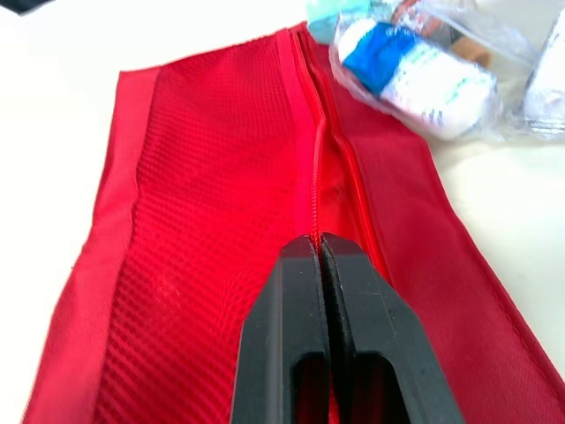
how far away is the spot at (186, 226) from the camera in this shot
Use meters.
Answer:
0.153
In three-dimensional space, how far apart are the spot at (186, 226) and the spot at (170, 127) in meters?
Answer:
0.067
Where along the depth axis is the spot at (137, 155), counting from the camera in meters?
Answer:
0.184
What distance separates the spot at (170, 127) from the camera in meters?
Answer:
0.189
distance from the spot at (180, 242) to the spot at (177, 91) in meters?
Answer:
0.102
